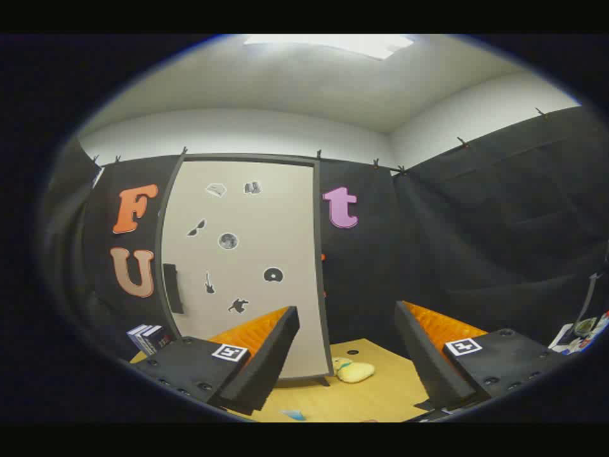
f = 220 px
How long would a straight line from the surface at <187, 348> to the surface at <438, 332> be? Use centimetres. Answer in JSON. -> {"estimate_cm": 13.0}
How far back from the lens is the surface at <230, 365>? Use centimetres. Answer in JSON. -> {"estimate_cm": 6.9}
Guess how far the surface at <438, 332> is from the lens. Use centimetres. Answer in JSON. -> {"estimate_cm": 8.5}
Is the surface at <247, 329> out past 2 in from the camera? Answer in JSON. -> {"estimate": true}
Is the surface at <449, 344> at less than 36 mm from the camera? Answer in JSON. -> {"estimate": false}
